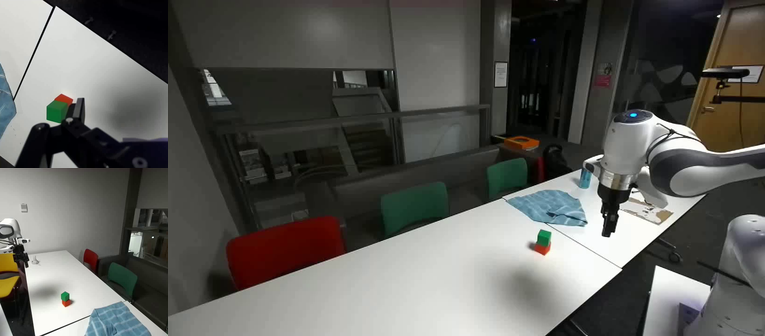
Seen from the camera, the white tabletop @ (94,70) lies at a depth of 52.1 cm.
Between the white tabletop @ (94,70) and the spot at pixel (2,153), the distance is 63.9 cm.
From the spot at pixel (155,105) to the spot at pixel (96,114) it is 20.1 cm.
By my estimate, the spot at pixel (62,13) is 49.9 cm from the camera.
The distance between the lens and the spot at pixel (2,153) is 80.5 cm.
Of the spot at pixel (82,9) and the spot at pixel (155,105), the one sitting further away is the spot at pixel (82,9).
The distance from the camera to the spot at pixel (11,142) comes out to 75.8 cm.
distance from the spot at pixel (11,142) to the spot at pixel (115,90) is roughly 55.1 cm
